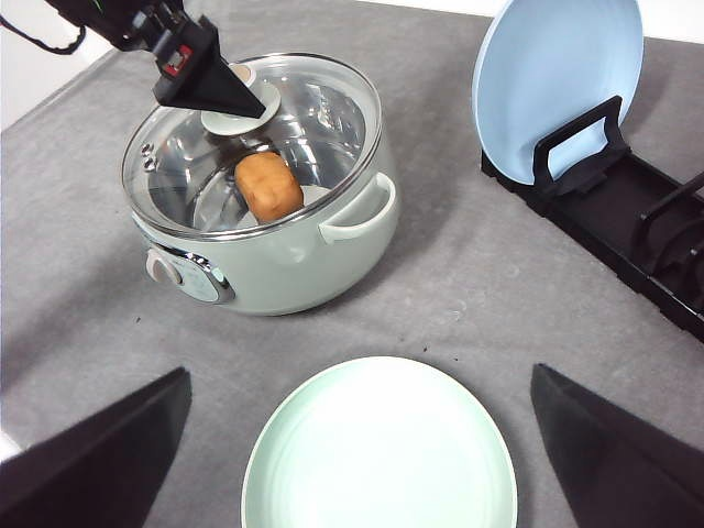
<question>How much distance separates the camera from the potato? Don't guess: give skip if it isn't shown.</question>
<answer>47.2cm</answer>
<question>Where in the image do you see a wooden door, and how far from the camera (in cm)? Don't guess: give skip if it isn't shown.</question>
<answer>skip</answer>
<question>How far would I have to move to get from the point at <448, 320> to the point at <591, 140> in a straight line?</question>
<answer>24.6cm</answer>
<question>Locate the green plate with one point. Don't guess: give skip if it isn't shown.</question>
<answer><378, 444></answer>
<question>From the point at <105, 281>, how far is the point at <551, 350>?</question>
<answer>47.6cm</answer>
